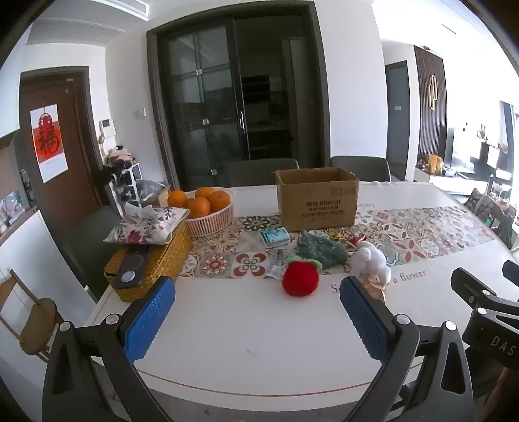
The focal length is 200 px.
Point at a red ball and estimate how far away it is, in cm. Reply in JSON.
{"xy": [300, 279], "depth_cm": 37.4}
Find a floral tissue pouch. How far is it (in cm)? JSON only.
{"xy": [146, 224], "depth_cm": 45.0}
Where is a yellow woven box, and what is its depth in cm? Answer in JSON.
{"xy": [156, 263], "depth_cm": 38.7}
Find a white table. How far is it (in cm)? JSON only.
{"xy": [247, 338], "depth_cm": 32.0}
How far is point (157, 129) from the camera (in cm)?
156.1
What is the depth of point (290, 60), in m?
1.392
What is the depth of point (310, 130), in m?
1.720
